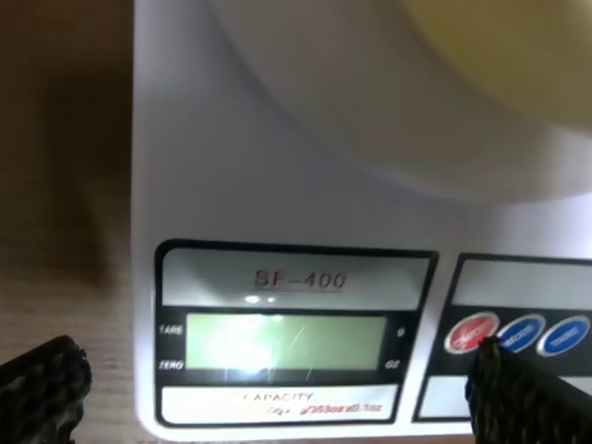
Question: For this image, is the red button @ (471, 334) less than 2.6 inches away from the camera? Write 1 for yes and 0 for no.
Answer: 0

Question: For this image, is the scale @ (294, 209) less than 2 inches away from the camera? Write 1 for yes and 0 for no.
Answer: 0

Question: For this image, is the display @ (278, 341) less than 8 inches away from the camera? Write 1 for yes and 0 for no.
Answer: 1

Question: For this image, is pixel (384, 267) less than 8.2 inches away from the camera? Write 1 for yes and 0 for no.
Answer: 1

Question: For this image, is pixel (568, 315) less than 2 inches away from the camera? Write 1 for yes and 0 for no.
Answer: 0

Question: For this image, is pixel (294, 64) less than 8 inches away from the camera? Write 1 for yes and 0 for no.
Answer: 1

